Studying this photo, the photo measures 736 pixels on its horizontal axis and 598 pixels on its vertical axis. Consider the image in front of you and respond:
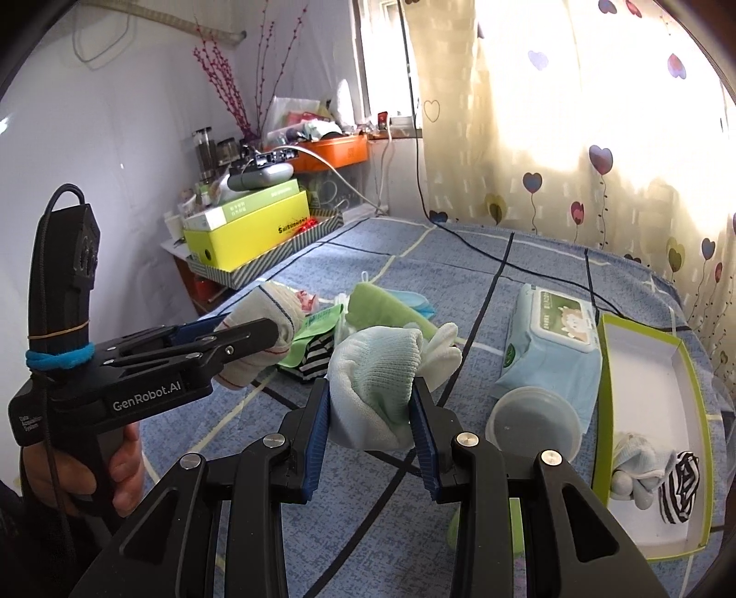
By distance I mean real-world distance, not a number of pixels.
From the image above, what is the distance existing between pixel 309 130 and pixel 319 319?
0.558 metres

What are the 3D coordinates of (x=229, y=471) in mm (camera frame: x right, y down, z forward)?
(-41, 47, 67)

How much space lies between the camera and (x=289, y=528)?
0.521 feet

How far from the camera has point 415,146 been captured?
2.127 ft

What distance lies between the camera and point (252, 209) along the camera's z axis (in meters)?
0.520

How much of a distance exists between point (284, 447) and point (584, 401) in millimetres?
224

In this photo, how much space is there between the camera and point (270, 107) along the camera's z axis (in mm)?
602

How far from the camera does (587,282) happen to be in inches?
14.64

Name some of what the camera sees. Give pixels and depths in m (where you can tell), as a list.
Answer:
- green towel roll (382,304): 0.263 m
- striped sock (681,483)
- clear plastic lid (534,423)
- white sock (635,465)
- green-rimmed white box (644,368)

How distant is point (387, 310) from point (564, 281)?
323 millimetres

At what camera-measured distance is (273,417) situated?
0.247m

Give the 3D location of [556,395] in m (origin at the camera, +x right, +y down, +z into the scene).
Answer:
(0.136, 0.059, 0.164)

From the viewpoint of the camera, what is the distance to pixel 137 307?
873 mm

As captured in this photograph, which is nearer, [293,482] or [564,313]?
[293,482]

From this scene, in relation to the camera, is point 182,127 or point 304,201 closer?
point 304,201

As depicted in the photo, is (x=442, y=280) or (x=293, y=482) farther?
(x=442, y=280)

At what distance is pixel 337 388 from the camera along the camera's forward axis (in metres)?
0.108

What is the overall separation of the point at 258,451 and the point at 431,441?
0.052 m
